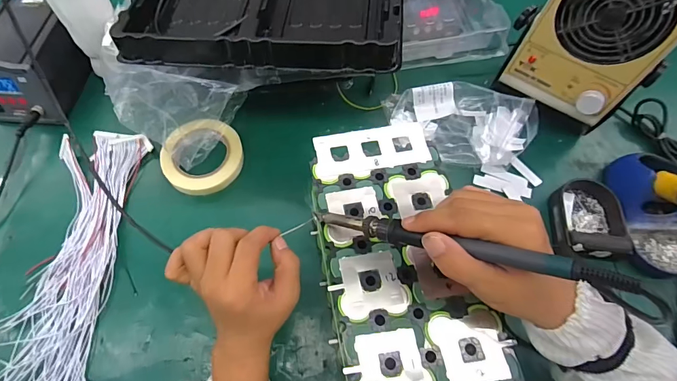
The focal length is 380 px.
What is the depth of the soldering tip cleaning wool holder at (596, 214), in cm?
50.3
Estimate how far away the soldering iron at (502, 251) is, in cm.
29.5
